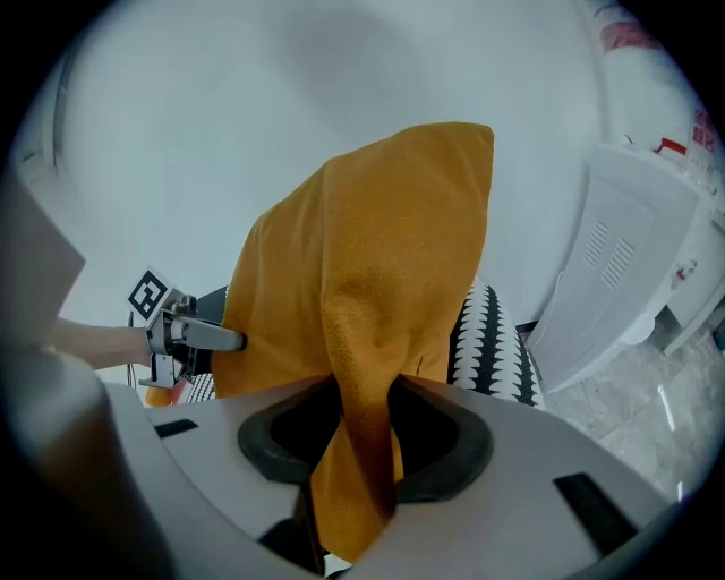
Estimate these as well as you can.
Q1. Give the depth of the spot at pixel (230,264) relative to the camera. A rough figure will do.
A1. Roughly 0.56 meters.

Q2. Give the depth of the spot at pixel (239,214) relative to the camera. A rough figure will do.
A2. Roughly 0.43 meters.

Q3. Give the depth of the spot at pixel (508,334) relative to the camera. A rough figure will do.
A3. Roughly 0.24 meters.

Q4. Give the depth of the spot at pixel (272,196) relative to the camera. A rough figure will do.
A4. Roughly 0.39 meters.

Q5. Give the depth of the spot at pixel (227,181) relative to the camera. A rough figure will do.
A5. Roughly 0.36 meters.

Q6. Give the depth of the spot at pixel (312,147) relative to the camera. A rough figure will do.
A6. Roughly 0.31 meters.

